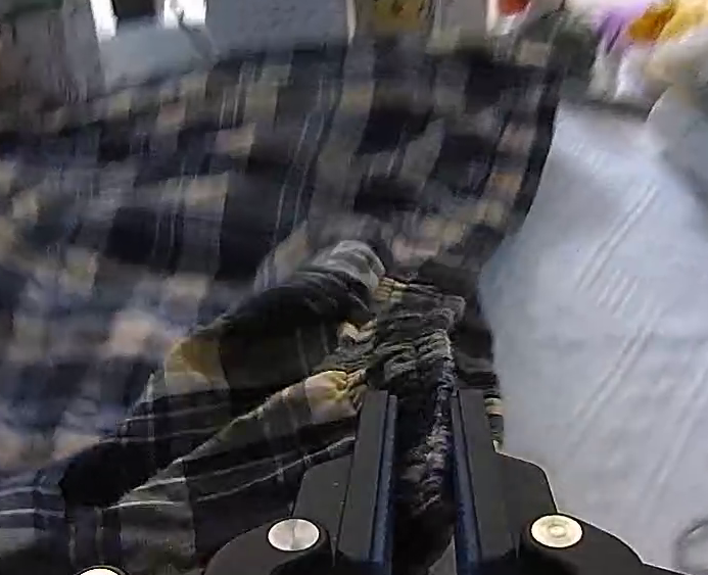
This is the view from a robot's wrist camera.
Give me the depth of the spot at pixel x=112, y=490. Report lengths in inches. 5.7 inches
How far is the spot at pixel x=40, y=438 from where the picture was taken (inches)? 6.5 inches
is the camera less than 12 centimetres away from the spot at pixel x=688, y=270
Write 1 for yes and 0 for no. 0
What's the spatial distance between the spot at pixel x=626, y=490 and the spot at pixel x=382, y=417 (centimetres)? 10.5 centimetres
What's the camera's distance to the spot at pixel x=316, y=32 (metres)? 0.387 metres
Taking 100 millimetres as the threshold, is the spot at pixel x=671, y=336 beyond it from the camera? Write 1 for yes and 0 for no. 1
